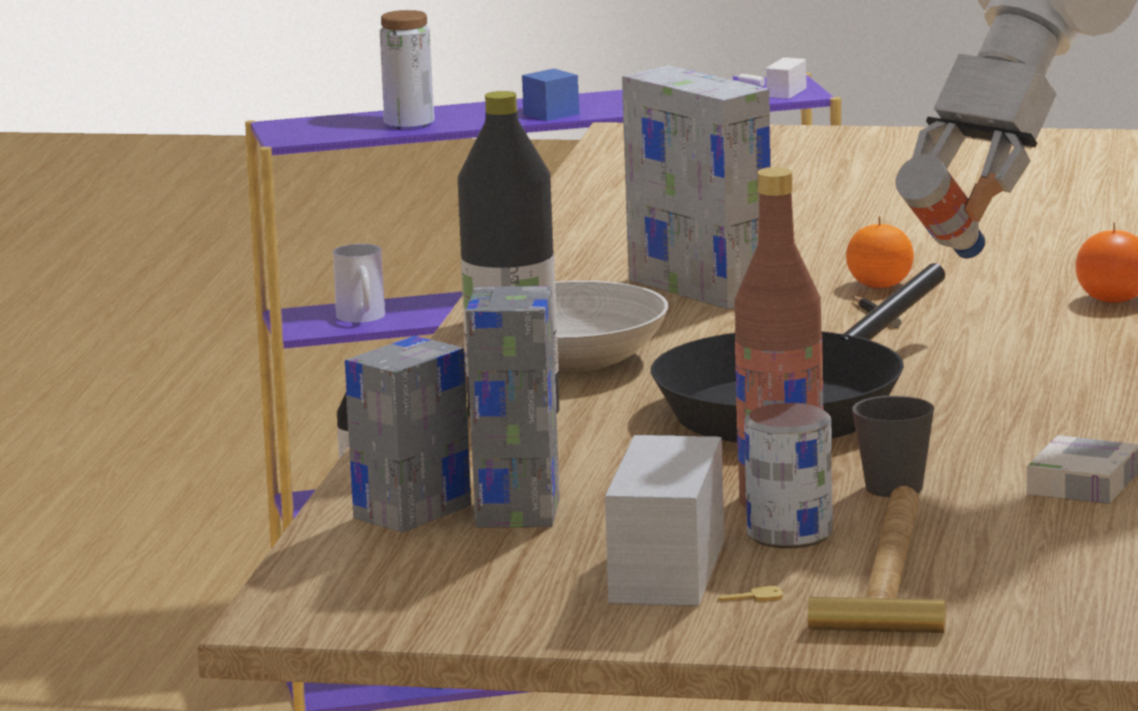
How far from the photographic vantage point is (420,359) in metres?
3.44

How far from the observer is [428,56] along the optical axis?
5.21m

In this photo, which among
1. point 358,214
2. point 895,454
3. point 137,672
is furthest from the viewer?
point 358,214

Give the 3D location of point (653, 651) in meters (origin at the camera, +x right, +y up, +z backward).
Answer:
(0.068, -0.238, -3.168)

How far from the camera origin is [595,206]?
175.63 inches

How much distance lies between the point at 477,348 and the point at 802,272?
29.0 cm

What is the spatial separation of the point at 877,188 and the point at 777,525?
3.871ft

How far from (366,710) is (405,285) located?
206.6 cm

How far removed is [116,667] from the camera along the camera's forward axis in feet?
18.38

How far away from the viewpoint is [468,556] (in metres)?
3.39

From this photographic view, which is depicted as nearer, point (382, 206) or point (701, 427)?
point (701, 427)

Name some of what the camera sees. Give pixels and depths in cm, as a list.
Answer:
- hammer (884, 585): 321.9 cm
- cup (893, 442): 347.1 cm

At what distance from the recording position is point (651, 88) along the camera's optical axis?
4.08 metres

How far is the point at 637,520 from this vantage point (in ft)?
10.64

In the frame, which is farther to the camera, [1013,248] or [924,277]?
[1013,248]

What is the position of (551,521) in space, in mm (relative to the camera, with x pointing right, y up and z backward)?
(-15, -145, -3451)

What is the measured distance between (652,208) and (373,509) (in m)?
0.75

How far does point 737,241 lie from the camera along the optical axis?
4.05m
